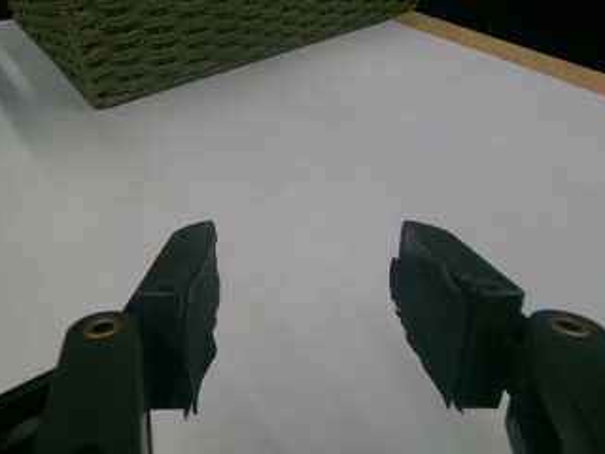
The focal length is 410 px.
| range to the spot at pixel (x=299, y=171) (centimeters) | 26.2 |
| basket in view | yes |
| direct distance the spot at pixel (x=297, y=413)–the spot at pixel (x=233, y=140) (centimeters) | 18.8 |
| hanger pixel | hanger not found |
